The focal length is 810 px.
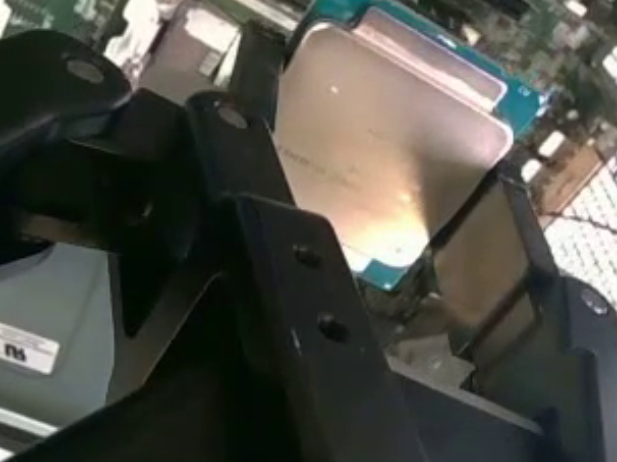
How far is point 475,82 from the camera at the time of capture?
0.441ft

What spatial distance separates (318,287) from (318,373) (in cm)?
1.3

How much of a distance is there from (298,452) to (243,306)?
20mm

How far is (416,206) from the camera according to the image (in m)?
0.146

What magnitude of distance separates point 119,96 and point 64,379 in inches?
9.46

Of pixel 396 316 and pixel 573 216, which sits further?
pixel 396 316

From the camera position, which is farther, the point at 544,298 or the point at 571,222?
the point at 571,222

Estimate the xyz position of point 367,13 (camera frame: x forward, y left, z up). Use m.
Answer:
(0.129, -0.010, 0.036)

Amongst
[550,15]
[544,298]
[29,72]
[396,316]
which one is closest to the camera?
[29,72]

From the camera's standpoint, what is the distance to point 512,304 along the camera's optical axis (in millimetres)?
124

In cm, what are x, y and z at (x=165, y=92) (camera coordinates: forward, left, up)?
(37.4, 6.6, 6.5)

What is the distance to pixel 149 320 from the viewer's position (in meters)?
0.101

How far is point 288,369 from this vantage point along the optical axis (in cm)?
7.3

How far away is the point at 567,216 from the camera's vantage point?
35.8cm

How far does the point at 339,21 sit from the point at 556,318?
0.190ft

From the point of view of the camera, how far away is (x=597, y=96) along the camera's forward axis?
1.180 ft

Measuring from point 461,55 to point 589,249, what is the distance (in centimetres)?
22.4

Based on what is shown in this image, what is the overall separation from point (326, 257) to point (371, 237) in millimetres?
61

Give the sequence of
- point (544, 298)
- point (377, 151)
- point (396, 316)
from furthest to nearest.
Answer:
point (396, 316) > point (377, 151) > point (544, 298)

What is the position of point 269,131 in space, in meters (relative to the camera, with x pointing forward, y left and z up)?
(0.113, 0.005, 0.014)

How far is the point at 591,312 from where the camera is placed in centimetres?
11.3

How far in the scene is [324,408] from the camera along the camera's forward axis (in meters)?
0.070

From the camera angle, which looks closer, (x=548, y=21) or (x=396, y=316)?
(x=548, y=21)
